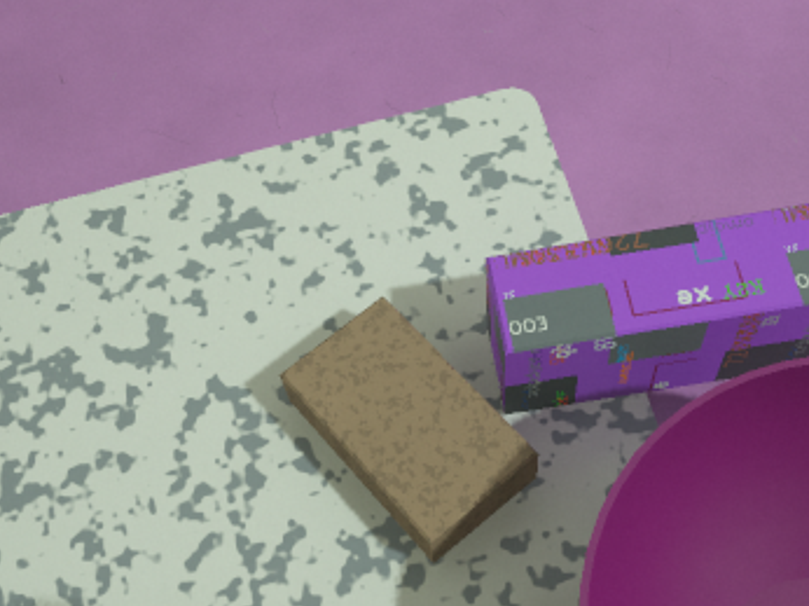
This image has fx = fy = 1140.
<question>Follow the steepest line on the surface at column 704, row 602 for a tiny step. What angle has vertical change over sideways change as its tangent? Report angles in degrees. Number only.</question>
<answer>35</answer>
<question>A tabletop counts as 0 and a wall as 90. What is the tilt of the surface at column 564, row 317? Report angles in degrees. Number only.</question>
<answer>0</answer>
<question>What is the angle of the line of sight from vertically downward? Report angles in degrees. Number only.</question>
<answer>30</answer>
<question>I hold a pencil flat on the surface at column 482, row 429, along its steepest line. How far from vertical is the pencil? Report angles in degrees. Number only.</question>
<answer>90</answer>
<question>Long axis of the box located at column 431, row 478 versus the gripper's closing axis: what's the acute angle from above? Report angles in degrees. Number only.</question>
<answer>51</answer>
